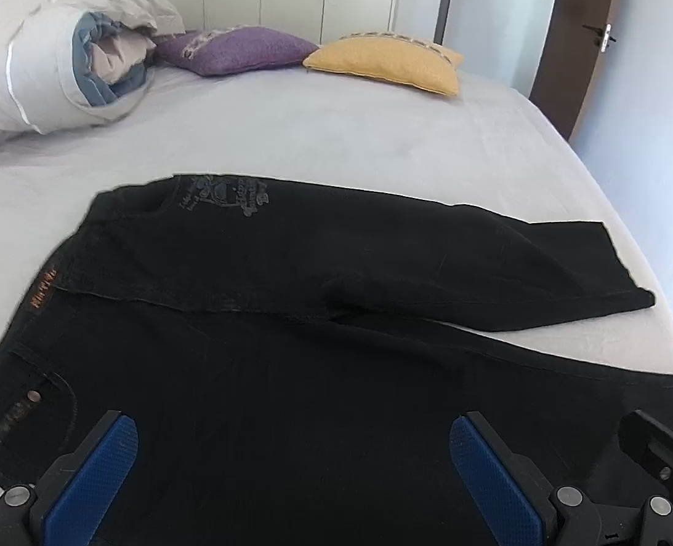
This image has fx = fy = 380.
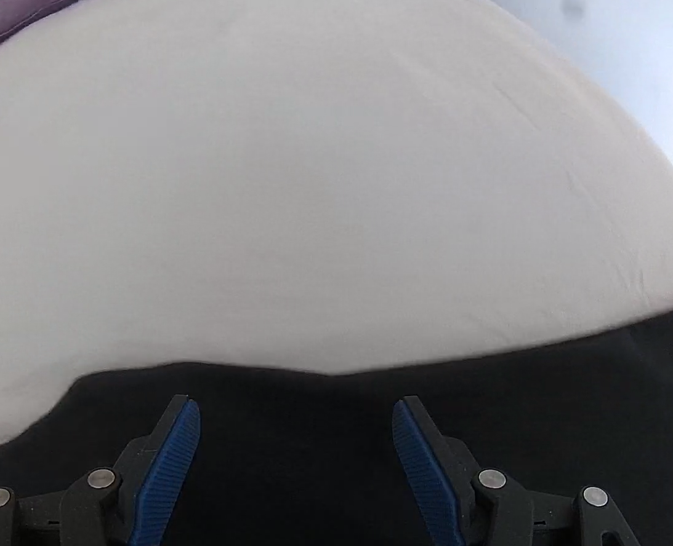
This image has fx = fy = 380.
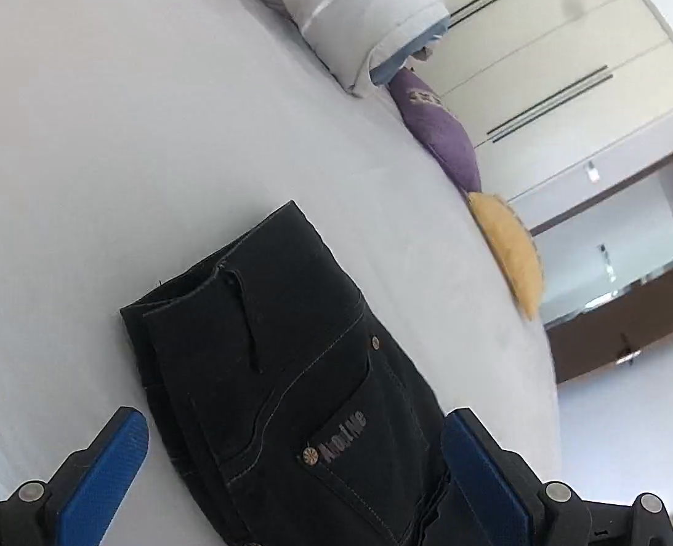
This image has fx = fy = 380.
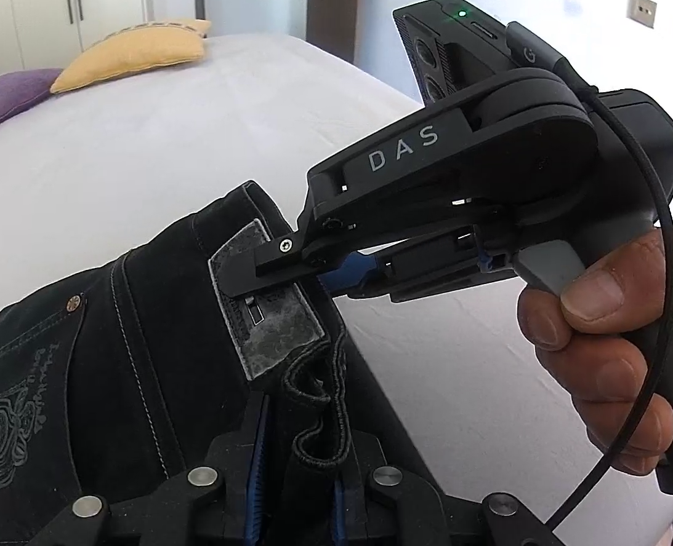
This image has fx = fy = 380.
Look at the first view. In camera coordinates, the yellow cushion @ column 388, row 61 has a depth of 39 inches.
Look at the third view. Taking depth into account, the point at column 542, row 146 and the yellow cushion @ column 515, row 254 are 89 inches apart.
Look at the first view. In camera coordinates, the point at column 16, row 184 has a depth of 20 inches.
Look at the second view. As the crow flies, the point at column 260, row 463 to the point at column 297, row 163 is 6 inches.
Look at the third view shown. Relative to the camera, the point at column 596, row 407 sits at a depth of 85 inches.
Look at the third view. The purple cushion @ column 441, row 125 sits 40 inches from the camera.
